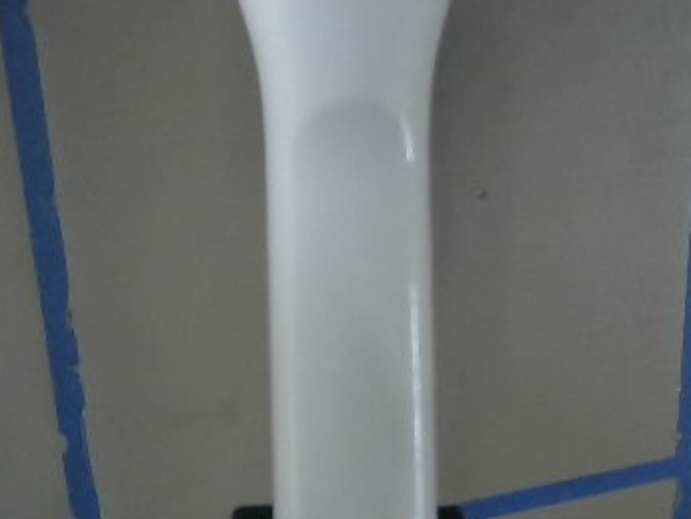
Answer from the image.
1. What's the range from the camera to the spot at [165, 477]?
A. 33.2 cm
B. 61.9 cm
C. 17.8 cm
A
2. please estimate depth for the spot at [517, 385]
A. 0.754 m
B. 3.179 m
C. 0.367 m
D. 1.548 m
C
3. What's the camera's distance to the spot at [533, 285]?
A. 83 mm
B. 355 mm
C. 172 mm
B
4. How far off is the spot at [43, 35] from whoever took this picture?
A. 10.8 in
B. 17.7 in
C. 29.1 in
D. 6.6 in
A
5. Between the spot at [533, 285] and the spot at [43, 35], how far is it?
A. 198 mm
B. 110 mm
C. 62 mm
A
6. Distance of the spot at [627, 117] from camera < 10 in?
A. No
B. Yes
A
